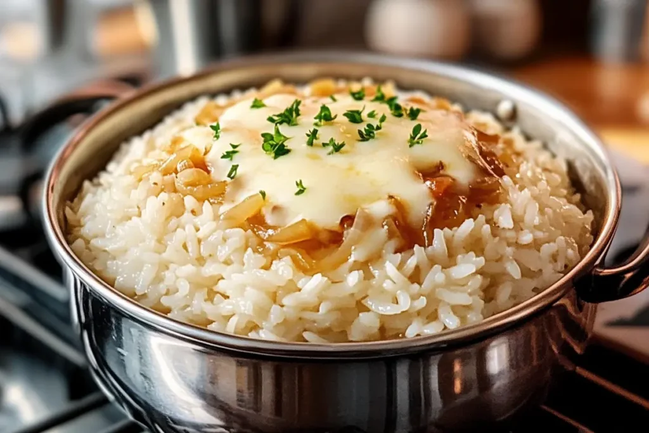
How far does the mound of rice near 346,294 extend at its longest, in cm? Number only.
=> 17
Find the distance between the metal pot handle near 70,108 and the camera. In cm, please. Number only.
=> 50
